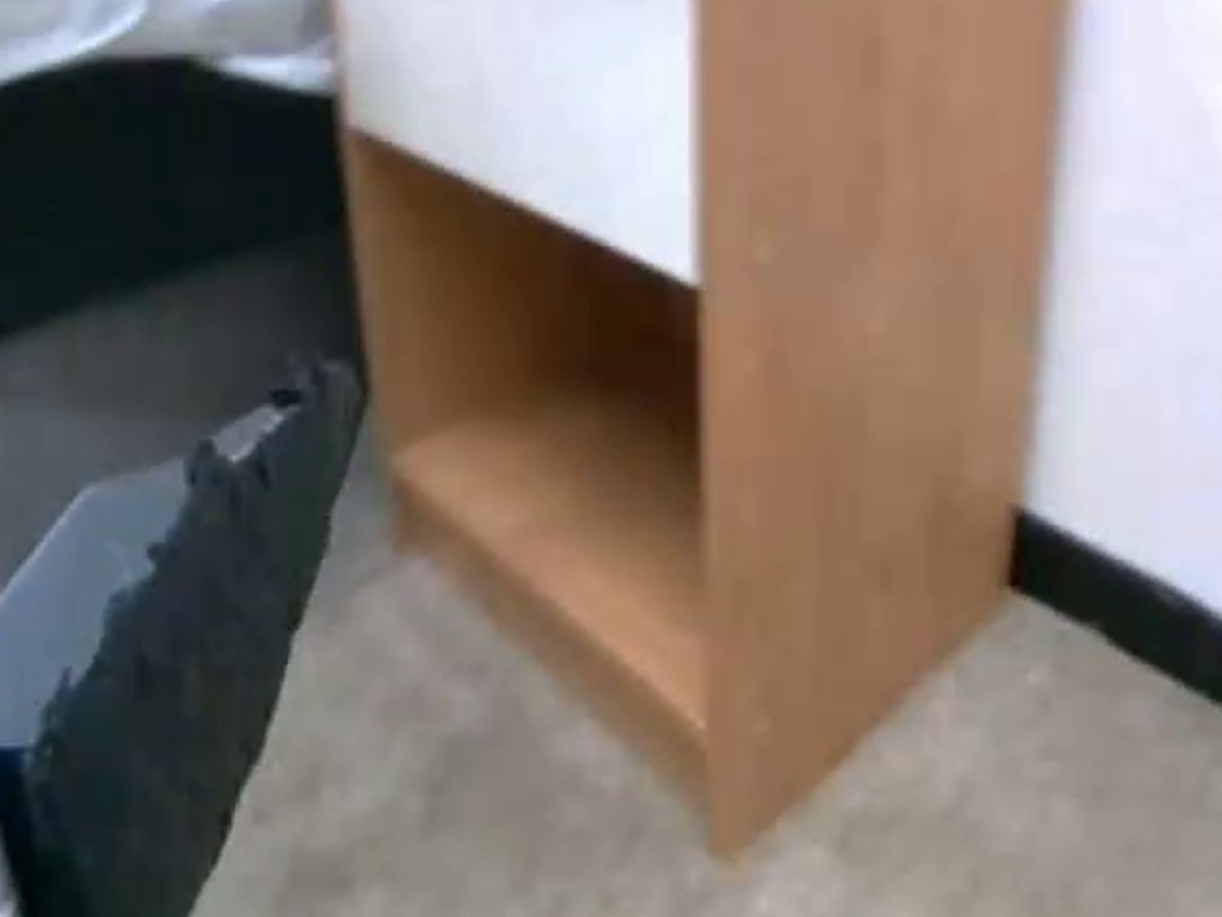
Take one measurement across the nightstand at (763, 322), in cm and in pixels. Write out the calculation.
Real size: about 51.1 cm
Edges: (362, 326), (1039, 320)
Size in pixels = sqrt((1039 - 362)^2 + (326 - 320)^2) = 677 px
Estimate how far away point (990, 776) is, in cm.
68.9
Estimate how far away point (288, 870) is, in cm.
63.8
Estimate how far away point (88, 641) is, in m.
0.080
